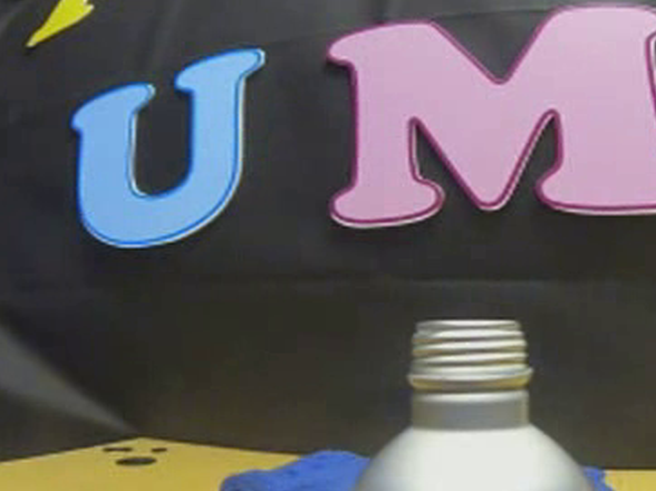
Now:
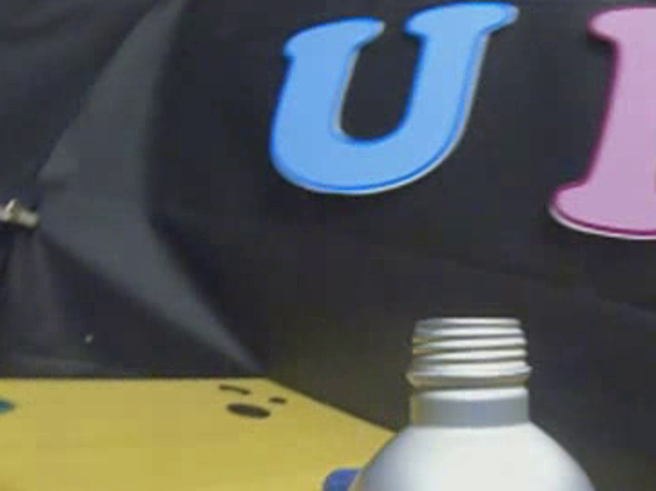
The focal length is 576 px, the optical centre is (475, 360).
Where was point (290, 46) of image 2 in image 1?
[76, 120]
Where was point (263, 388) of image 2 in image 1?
[142, 444]
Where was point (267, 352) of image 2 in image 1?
[130, 410]
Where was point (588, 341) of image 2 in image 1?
[392, 319]
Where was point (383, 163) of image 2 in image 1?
[182, 210]
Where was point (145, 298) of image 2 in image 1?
[5, 385]
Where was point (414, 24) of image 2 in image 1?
[180, 81]
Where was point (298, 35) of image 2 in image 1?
[80, 109]
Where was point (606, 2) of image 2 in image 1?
[338, 30]
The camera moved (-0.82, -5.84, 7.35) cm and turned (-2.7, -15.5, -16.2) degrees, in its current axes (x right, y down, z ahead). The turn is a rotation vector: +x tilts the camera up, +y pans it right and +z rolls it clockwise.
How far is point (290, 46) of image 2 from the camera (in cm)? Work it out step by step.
Same point in image 1: (76, 120)
Lens distortion: too large to triangulate
Depth by eye ≈ 58.7 cm
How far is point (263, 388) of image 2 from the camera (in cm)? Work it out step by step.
Same point in image 1: (142, 444)
Lens distortion: too large to triangulate
Depth by eye ≈ 76.5 cm
